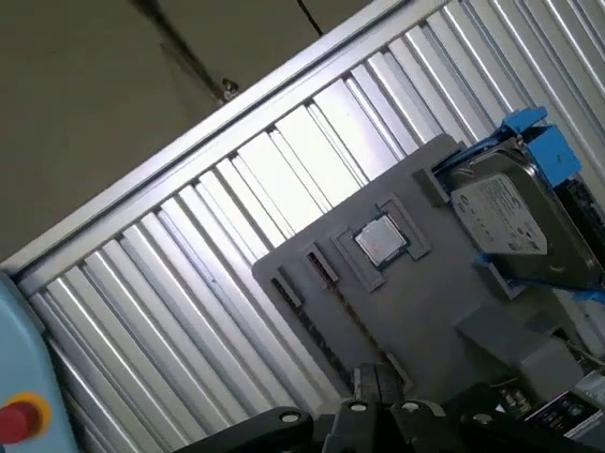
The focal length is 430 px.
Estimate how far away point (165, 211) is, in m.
0.360
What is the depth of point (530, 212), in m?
0.244
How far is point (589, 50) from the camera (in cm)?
36.7
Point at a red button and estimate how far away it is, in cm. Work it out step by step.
Position in the image: (19, 417)
Opposite edges: (20, 402), (20, 441)
Size in the image = 441 − 402 = 39 px
True size ≈ 2.9 cm
Distance = focal length × true size / size in the image = 430 × 2.9 / 39 = 32.0 cm
